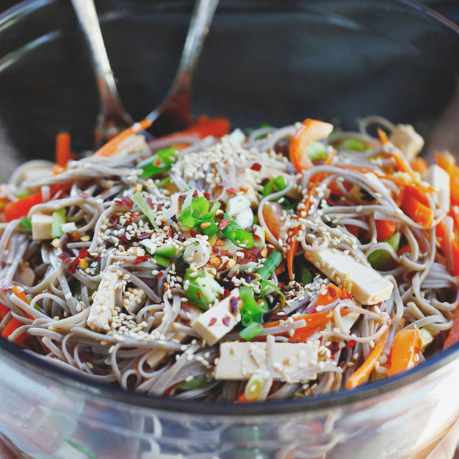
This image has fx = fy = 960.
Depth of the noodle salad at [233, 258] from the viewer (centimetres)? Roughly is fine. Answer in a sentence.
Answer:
The noodle salad at [233, 258] lies at roughly 36 cm from the camera.
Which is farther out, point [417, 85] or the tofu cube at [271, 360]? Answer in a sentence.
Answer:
Between point [417, 85] and the tofu cube at [271, 360], the one lying at greater depth is point [417, 85].
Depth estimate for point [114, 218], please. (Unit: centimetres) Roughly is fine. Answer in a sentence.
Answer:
The distance from the camera to point [114, 218] is 39 cm.
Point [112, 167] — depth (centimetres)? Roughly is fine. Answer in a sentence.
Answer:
Point [112, 167] is at a depth of 41 cm.
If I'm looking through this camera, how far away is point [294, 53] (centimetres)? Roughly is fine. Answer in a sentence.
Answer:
From the viewpoint of this photo, point [294, 53] is 47 cm away.
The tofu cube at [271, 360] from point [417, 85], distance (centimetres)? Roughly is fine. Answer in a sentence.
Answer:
Measured in 3D, the distance from the tofu cube at [271, 360] to point [417, 85] is 19 cm.
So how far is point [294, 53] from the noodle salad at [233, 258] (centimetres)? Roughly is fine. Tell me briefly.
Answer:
Straight-line distance, point [294, 53] to the noodle salad at [233, 258]: 15 cm.
